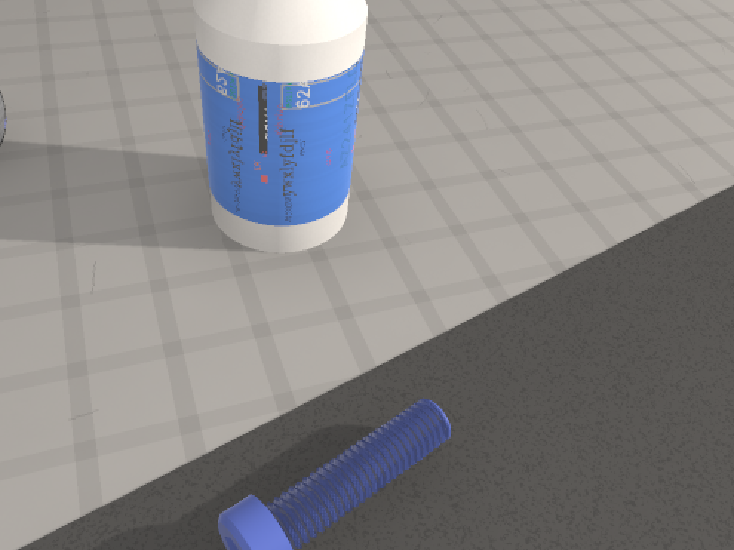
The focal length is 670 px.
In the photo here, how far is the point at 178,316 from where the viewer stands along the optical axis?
0.25 meters

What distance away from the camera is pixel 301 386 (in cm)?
23.7

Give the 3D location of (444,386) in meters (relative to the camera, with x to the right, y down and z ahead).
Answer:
(0.028, 0.040, 0.242)

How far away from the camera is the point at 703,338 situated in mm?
271

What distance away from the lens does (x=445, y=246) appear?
0.969 ft

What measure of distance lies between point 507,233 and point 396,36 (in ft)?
0.60

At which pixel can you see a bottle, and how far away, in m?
[279,88], 0.227 m

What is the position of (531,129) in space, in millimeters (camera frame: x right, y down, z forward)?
(89, -78, 367)

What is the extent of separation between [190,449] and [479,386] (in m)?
0.10

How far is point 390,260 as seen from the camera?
0.939ft

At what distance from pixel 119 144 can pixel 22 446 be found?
0.16 metres

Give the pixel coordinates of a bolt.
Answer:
(326, 495)

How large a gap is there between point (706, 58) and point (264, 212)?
1.110 ft

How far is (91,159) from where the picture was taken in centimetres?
31.3

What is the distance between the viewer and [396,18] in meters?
0.44

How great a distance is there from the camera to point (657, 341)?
10.54 inches
